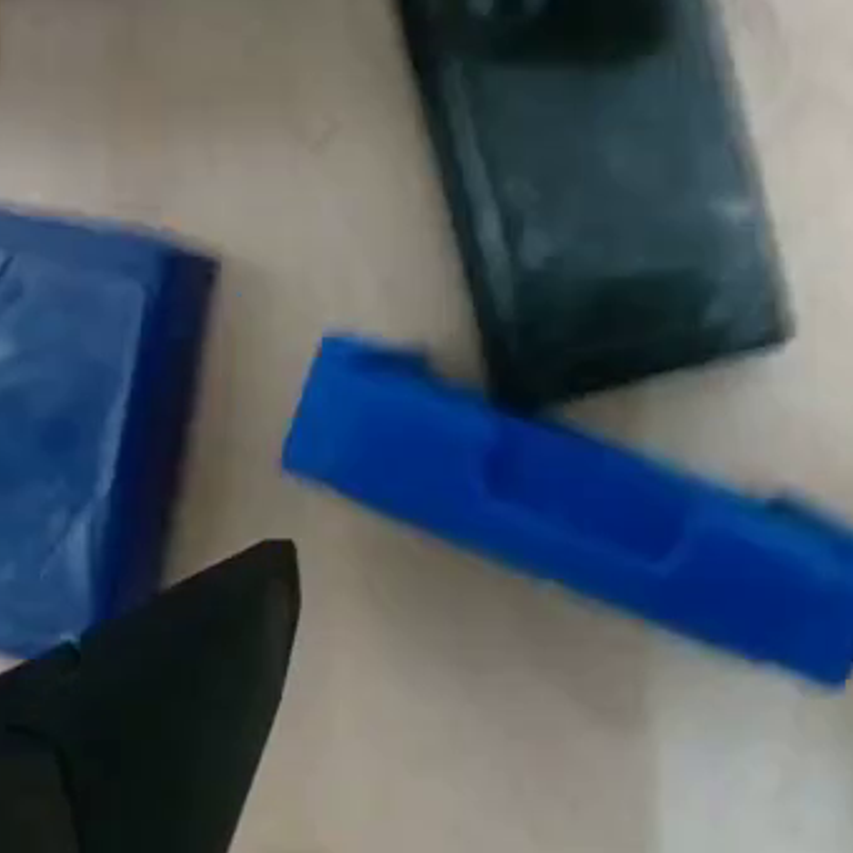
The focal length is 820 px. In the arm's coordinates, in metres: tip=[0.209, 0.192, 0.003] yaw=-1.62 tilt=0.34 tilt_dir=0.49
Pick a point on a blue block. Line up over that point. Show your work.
Blue block: at (743, 569)
Spot straight below the gripper: (564, 571)
Gap right in the image ≈ 0.021 m
Gap up in the image ≈ 0.007 m
Image right, in the arm's axes = (cos(yaw), sin(yaw)) = (cos(-1.62), sin(-1.62)) = (-0.049, -0.999)
Image up, in the arm's axes = (-sin(yaw), cos(yaw)) = (0.999, -0.049)
Move = gap right × image right + gap up × image up = 0.021 × (-0.049, -0.999) + 0.007 × (0.999, -0.049) = (0.006, -0.021) m
Goal = tip + move = (0.209, 0.192) + (0.006, -0.021) = (0.215, 0.171) m
Length of the move = √(0.006² + (-0.021)²) = 0.022 m
Already lined up (within 0.02 m)? 0.022 ≥ 0.02, so no
